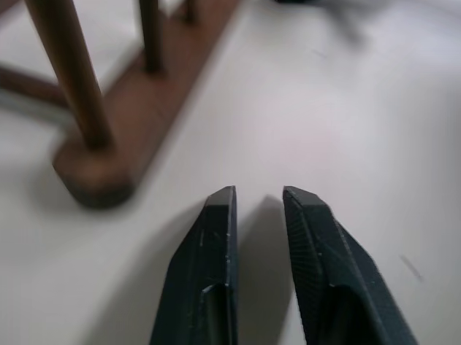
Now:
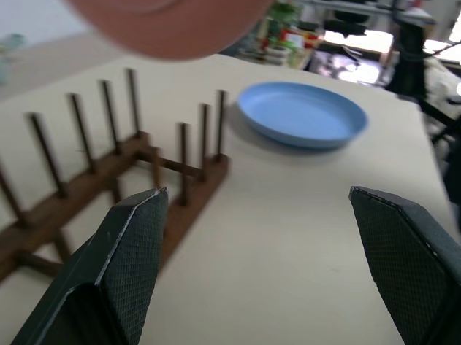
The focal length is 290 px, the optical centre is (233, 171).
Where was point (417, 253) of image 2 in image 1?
on the gripper
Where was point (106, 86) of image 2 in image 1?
out of view
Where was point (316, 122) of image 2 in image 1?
out of view
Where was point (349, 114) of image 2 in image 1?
out of view
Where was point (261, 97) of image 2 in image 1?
out of view
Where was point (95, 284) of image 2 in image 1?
on the gripper
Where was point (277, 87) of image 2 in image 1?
out of view
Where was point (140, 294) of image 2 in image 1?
on the gripper
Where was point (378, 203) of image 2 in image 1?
on the gripper
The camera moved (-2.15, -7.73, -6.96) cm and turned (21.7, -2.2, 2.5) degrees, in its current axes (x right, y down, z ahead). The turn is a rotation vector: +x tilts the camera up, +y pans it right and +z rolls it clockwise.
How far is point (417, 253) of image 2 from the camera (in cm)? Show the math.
Same point in image 1: it moves with the camera, so can't triangulate
Depth ≈ 6.6 cm
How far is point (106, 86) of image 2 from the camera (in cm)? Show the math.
Same point in image 1: out of view, so can't triangulate
Depth ≈ 26.1 cm
